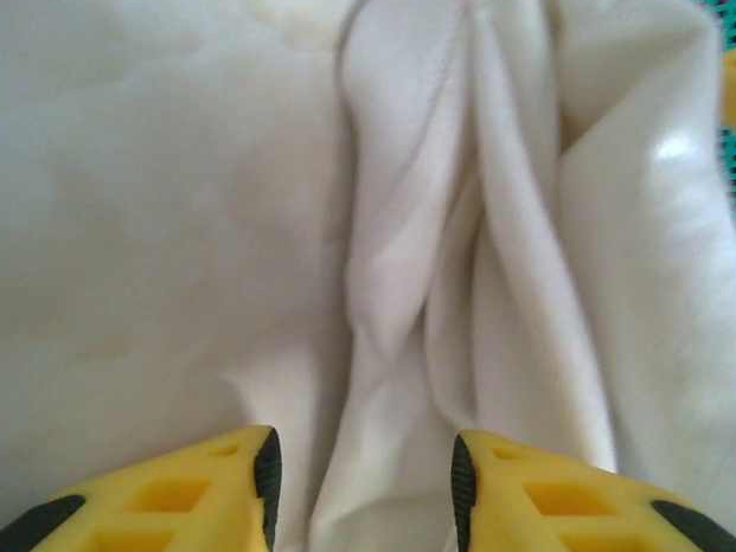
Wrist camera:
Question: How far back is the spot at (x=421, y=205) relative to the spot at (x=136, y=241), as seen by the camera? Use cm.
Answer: 3.9 centimetres

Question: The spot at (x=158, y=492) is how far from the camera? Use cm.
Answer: 7.1 centimetres

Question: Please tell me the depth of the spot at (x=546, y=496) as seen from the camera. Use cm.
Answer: 7.2 centimetres

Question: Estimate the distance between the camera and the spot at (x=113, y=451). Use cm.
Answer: 7.6 centimetres

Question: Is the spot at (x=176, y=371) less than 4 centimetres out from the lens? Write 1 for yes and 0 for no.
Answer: 0

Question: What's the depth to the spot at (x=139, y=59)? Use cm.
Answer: 7.2 centimetres

